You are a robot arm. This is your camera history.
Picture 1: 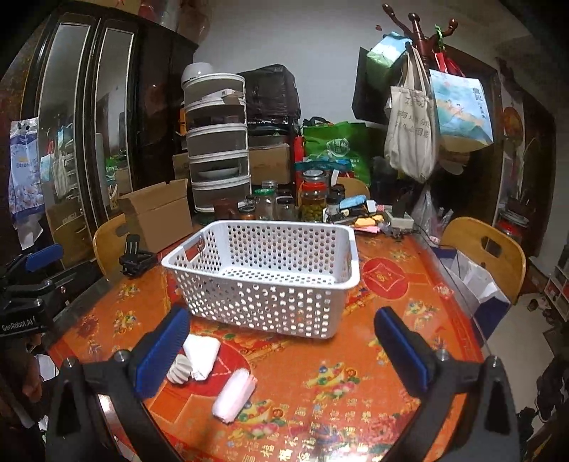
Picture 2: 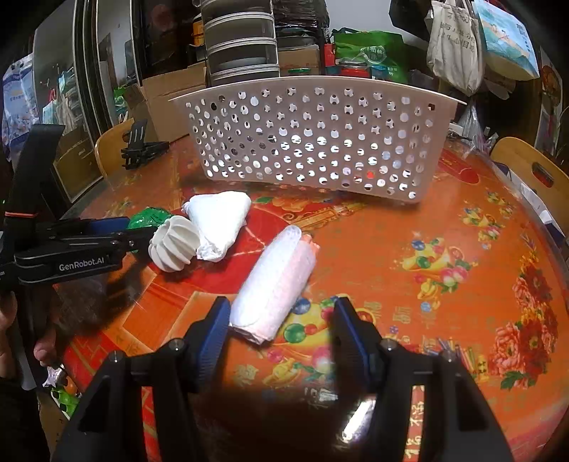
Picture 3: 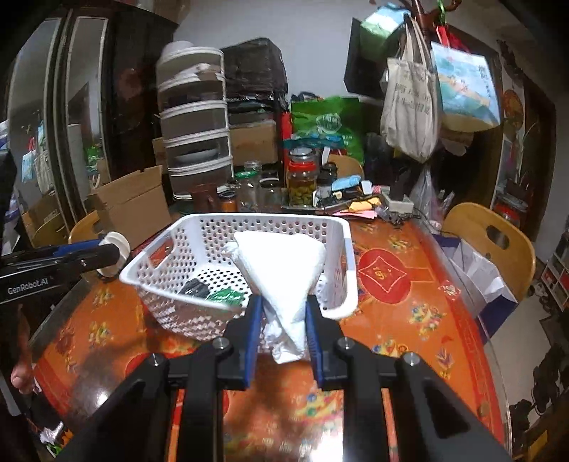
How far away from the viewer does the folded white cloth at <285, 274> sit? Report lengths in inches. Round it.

5 inches

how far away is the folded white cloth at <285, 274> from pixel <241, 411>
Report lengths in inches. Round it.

8 inches

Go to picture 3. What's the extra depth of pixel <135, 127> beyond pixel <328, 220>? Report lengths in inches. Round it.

21 inches

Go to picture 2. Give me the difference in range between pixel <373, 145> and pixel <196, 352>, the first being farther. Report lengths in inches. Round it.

4 inches

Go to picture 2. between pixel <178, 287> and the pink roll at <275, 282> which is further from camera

pixel <178, 287>

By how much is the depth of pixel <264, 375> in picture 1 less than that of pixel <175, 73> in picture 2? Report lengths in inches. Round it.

5 inches

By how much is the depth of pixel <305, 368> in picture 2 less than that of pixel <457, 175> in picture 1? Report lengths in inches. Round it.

26 inches

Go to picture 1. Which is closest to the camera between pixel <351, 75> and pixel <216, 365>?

pixel <216, 365>

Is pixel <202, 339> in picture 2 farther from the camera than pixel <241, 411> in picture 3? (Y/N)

N

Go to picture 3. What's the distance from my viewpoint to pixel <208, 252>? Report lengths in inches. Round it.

17 inches

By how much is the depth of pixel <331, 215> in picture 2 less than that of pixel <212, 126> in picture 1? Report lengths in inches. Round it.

17 inches

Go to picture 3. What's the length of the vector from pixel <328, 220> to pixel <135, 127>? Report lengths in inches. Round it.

48 inches

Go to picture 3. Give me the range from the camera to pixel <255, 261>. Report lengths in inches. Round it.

5 inches

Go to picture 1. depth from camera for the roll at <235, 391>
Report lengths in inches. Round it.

9 inches

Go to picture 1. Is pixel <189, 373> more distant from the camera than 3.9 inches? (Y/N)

Y

